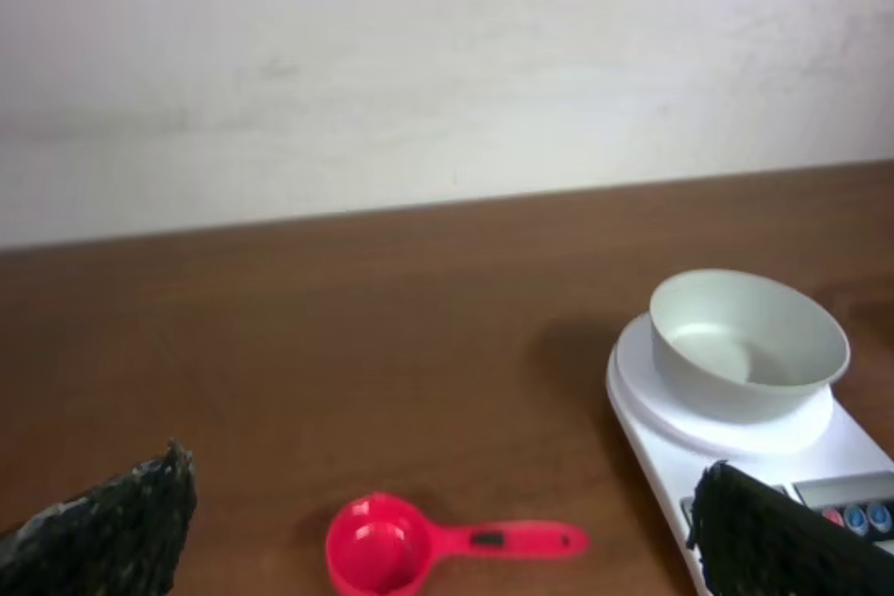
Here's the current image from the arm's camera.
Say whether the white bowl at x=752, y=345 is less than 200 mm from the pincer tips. no
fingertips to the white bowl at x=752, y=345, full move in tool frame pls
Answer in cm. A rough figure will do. You'd move 22 cm right, 13 cm down and 27 cm forward.
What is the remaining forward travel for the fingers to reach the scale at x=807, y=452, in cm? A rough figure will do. Something like 19 cm.
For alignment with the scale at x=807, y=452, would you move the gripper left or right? Going by the photo, right.
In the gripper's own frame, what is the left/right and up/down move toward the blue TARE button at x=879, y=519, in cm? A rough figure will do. Go 25 cm right and 18 cm down.
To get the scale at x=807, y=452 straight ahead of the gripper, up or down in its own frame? For pointing at the scale at x=807, y=452, the required vertical shift in the gripper's own frame is down.
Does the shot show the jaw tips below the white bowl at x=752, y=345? Yes.
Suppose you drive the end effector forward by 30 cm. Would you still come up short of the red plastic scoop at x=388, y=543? no
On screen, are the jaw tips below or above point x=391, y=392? The jaw tips appear below point x=391, y=392 in the 2D image.
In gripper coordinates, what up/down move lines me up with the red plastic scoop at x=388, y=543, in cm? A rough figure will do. The gripper should go 19 cm down.
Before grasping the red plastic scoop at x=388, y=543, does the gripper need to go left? yes
